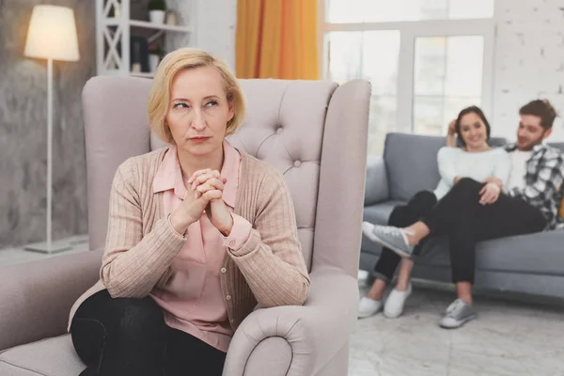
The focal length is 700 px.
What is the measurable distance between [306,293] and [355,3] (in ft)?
11.6

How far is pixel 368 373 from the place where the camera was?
7.55ft

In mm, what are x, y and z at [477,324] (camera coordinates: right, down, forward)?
(806, 562, 2861)

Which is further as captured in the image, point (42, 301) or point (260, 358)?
point (42, 301)

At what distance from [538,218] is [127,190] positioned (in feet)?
7.07

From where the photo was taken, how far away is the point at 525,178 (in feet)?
10.2

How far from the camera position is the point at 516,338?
2.68 metres

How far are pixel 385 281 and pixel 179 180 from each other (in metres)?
1.81

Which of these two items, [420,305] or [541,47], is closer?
[420,305]

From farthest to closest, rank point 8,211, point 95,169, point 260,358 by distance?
1. point 8,211
2. point 95,169
3. point 260,358

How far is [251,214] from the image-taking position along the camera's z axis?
4.60ft

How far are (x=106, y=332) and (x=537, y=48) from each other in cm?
349

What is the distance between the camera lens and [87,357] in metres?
1.31

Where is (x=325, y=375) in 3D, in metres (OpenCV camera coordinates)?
(0.09, 0.37, 1.37)

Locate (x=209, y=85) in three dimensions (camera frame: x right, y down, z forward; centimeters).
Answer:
(-14, -20, 136)

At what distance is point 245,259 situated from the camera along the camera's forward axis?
1252 millimetres

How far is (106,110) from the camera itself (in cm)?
180

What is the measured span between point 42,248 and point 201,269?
9.41 ft

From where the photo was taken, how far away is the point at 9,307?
1.41 metres

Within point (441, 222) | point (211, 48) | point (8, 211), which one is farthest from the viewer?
point (211, 48)

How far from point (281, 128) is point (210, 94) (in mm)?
460

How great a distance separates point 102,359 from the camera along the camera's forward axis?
3.98ft

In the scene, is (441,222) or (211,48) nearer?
(441,222)
